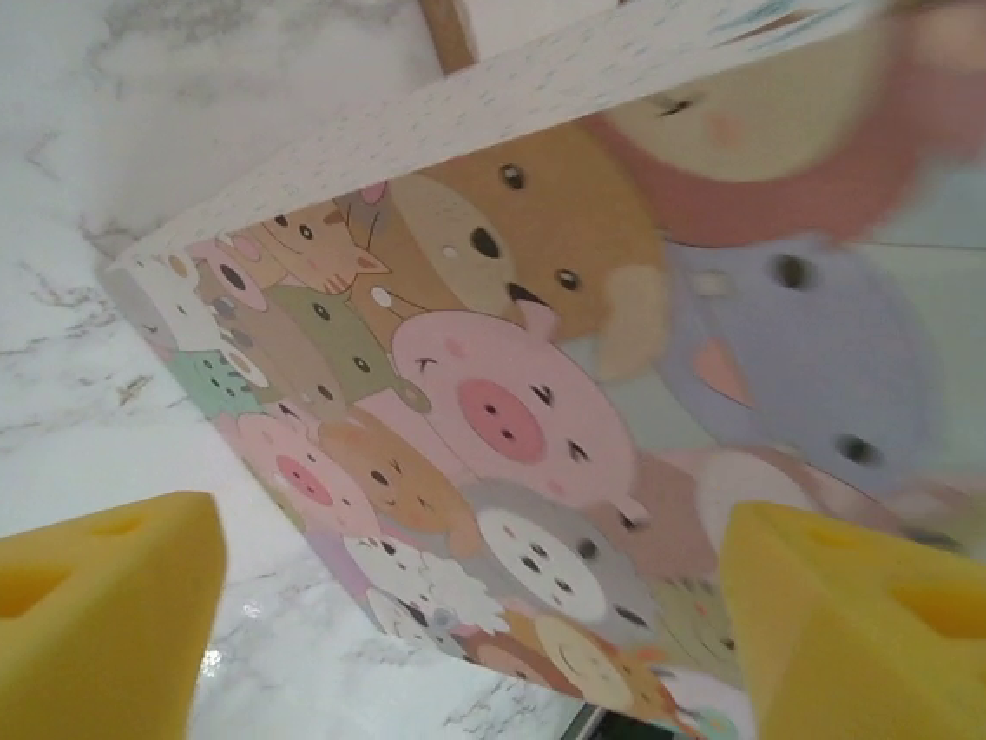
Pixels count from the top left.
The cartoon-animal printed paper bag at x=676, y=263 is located 5.1 cm from the end effector's fingertips.
